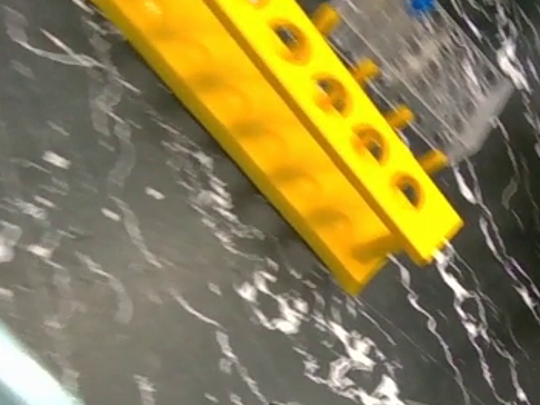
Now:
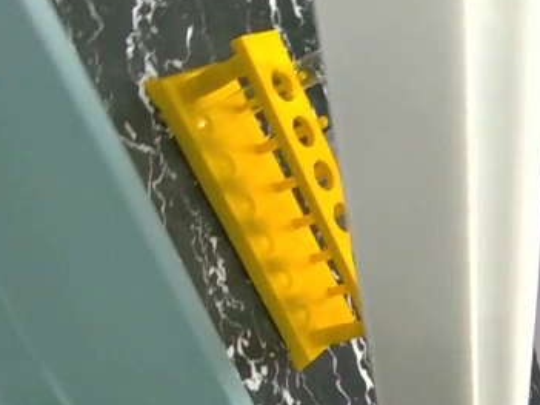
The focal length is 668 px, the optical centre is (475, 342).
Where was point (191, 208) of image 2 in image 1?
[167, 125]
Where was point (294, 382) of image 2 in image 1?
[347, 312]
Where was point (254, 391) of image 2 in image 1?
[292, 332]
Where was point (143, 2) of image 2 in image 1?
out of view
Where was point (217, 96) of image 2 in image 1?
out of view
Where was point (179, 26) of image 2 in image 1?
out of view
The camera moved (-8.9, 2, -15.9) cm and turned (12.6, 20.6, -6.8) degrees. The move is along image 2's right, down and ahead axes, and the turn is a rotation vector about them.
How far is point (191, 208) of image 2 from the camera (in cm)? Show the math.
In image 1: (167, 125)
Lens distortion: small
Without the rotation = (167, 125) rotated by (-12.6, -20.6, 6.8) degrees = (-138, 187)
Parallax in x = -138 - 191 = -329 px
Pixels from centre = -138 - 475 = -613 px
Depth = (focal length * move right - pixels from centre * move ahead) / parallax = (668 * (-8.9) - (-613) * (-15.9)) / (-329) = (-5945.2 - 9746.7) / (-329) = -15691.9 / (-329) = 47.7 cm
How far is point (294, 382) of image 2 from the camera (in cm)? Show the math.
In image 1: (347, 312)
Lens distortion: small
Without the rotation = (347, 312) rotated by (-12.6, -20.6, 6.8) degrees = (58, 435)
Parallax in x = 58 - 294 = -236 px
Pixels from centre = 58 - 475 = -417 px
Depth = (focal length * move right - pixels from centre * move ahead) / parallax = (668 * (-8.9) - (-417) * (-15.9)) / (-236) = (-5945.2 - 6630.3) / (-236) = -12575.5 / (-236) = 53.3 cm
